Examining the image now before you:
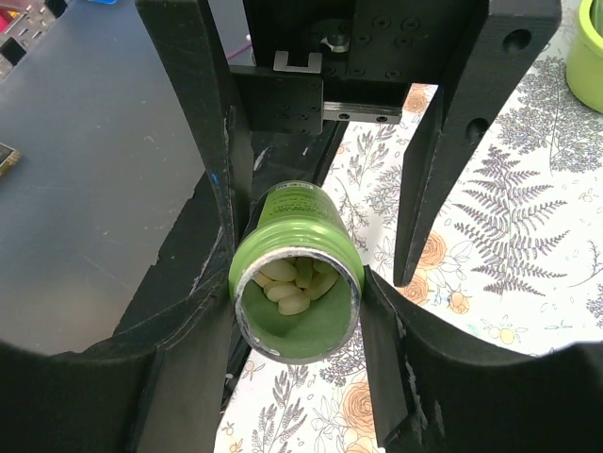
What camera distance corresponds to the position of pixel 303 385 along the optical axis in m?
0.306

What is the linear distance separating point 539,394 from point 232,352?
1.028 feet

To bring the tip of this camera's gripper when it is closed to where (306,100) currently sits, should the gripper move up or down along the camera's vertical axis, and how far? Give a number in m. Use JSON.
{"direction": "up", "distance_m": 0.079}

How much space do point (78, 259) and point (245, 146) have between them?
309mm

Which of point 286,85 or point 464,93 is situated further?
point 286,85

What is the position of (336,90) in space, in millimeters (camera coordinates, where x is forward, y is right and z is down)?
(183, 17, -69)

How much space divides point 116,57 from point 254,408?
1.647 feet

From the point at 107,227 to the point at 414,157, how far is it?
0.351m

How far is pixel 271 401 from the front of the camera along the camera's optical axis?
0.996 feet

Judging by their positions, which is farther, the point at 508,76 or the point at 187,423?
the point at 508,76

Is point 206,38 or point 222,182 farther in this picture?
point 222,182

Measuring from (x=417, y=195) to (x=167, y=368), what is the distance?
0.391 feet

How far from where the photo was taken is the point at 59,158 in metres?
0.455

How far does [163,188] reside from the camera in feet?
1.346

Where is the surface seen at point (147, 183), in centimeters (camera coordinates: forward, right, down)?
(41.7, -17.5, -5.3)

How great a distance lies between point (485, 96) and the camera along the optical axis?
127 mm

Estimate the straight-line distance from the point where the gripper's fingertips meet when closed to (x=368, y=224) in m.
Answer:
0.221

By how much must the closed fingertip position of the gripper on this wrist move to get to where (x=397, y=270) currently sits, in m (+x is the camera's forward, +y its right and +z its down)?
(0.031, 0.048, 0.000)

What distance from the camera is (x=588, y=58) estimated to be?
1.112 ft

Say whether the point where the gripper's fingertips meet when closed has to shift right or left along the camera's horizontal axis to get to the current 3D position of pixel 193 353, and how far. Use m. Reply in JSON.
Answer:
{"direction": "left", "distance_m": 0.025}

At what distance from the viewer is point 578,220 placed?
0.332 meters

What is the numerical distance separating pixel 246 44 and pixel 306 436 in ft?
1.524

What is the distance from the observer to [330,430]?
289 mm

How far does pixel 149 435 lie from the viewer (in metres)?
0.068

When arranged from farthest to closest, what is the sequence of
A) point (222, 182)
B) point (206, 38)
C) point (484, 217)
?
point (484, 217) > point (222, 182) > point (206, 38)

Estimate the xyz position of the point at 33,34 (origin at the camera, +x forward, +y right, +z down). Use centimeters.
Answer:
(57.7, -42.3, -30.9)

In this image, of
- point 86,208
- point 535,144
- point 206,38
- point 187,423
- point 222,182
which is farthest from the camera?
point 86,208
